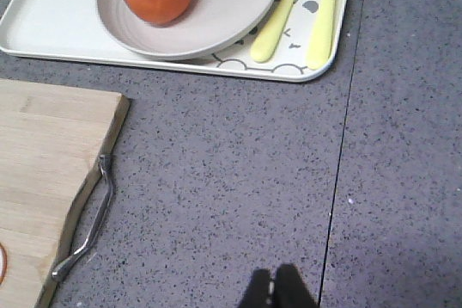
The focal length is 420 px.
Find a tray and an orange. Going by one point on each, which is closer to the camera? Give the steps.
Tray: pixel (46, 21), depth ≈ 47.6 cm
Orange: pixel (157, 4), depth ≈ 40.8 cm
Compare the depths: 40.8 < 47.6
Closer: orange
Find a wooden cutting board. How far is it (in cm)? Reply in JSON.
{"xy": [56, 128], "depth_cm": 40.1}
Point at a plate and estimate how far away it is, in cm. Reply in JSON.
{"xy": [220, 16], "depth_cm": 44.1}
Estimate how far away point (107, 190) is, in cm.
37.6
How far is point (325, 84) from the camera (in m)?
0.394
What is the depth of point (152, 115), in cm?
41.0
